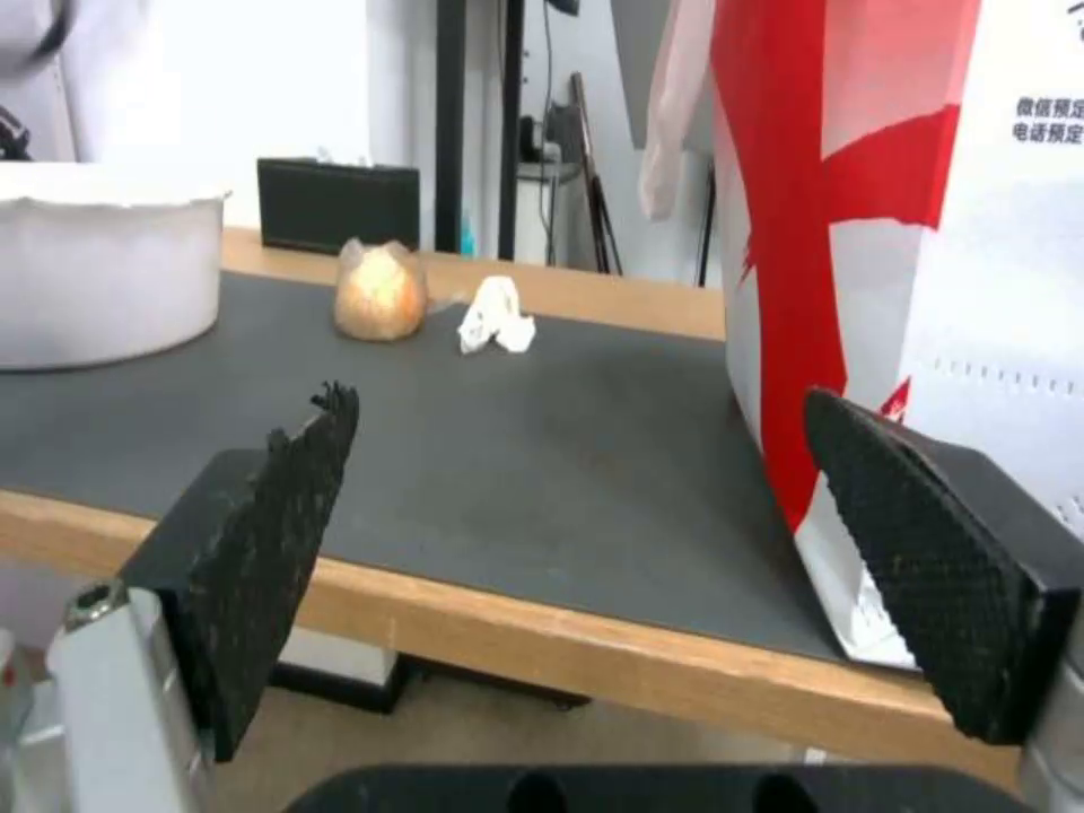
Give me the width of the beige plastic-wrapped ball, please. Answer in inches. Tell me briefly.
roughly 3.2 inches
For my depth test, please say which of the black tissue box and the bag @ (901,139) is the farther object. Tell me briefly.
The black tissue box.
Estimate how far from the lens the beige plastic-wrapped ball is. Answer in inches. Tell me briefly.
About 19.3 inches from the camera.
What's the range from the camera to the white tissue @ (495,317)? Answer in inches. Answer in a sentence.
It's roughly 20.4 inches from the lens.
